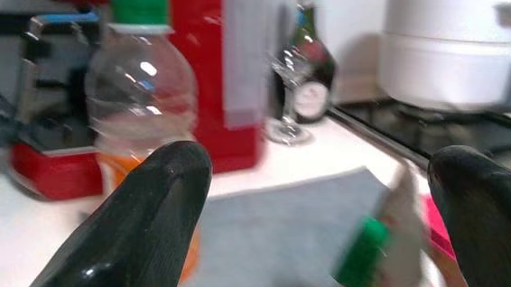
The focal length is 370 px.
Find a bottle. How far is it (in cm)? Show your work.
Location: (141, 85)
Endpoints: (86, 94), (193, 74)
Apparent size = √((193 - 86)² + (94 - 74)²) = 109 px
Physical size ≈ 5.8 cm
Depth = focal length × physical size / apparent size = 370 × 5.8 / 109 = 19.7 cm
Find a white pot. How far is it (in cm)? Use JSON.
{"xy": [462, 8], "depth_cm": 44.3}
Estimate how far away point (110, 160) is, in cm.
20.4
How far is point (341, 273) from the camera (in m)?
0.157
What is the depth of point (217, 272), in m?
0.258
